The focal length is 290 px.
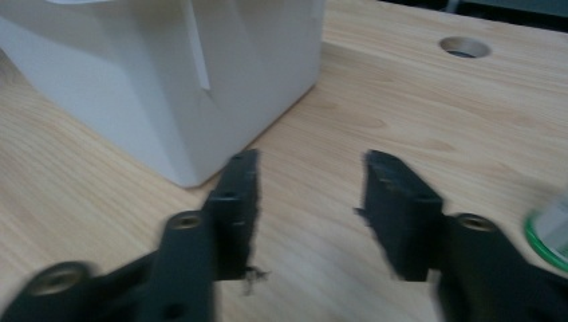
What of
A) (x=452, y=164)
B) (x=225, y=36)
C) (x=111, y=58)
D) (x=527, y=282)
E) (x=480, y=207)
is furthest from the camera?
(x=452, y=164)

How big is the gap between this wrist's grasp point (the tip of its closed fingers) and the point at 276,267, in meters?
0.06

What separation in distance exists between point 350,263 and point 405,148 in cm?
9.8

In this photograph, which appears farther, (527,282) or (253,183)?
(253,183)

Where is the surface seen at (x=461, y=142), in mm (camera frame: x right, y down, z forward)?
(127, -13, 207)

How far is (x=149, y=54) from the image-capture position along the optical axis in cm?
11.8

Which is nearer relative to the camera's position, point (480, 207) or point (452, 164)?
point (480, 207)

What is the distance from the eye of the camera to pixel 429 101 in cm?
24.2

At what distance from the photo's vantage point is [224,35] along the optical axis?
0.468 ft

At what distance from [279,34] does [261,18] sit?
0.070 feet

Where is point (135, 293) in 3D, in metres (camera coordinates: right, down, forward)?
(-0.032, 0.029, 0.063)

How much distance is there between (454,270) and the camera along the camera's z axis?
0.204 ft

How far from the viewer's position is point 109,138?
0.21 meters

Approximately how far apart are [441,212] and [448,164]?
14.1cm

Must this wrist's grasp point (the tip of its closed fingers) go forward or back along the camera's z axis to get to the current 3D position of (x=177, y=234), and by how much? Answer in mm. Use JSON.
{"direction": "back", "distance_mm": 47}

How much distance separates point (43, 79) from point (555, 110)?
1.308ft

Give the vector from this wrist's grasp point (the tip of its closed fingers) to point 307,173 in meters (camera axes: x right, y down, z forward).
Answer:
(0.007, 0.002, 0.080)

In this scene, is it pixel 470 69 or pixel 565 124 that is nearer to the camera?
pixel 565 124

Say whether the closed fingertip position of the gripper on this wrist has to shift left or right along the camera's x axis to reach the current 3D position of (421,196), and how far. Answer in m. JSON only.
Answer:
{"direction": "right", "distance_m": 0.026}

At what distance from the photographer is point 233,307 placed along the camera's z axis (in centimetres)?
13.7

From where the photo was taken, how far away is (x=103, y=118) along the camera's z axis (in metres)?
0.19

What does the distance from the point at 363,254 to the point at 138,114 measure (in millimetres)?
136

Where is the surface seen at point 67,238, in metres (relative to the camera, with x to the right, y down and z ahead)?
(-0.123, 0.044, 0.164)

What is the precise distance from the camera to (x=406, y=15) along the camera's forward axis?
36.7 cm

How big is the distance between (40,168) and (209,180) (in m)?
0.12

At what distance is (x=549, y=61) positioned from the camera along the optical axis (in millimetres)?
281

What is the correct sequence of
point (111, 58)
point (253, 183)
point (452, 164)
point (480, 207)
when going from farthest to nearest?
1. point (452, 164)
2. point (480, 207)
3. point (111, 58)
4. point (253, 183)
